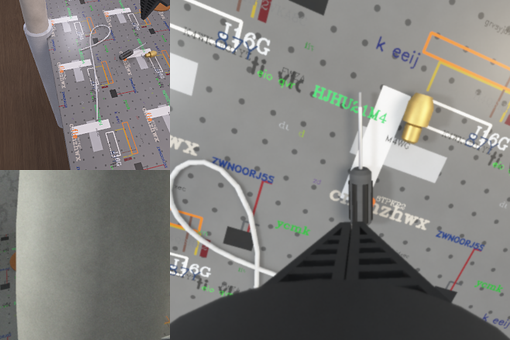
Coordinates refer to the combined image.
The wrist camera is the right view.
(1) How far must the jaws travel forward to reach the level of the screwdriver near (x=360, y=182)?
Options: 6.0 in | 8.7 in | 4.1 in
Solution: 4.1 in
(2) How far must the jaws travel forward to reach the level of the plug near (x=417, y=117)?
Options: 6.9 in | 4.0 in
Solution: 4.0 in
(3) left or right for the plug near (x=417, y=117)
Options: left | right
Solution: right
